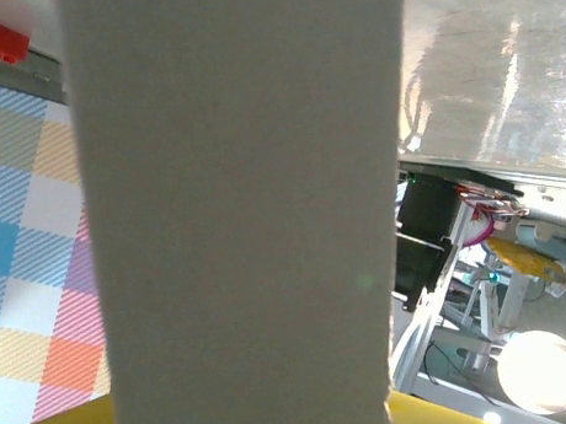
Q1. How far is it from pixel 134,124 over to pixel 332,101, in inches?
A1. 0.8 inches.

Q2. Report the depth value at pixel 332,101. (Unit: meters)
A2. 0.052 meters.

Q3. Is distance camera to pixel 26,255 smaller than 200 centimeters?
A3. Yes.

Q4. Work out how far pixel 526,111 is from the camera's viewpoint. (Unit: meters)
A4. 0.187 meters.

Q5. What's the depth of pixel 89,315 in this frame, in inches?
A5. 31.2 inches.

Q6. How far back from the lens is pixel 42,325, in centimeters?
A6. 77.7 centimeters.

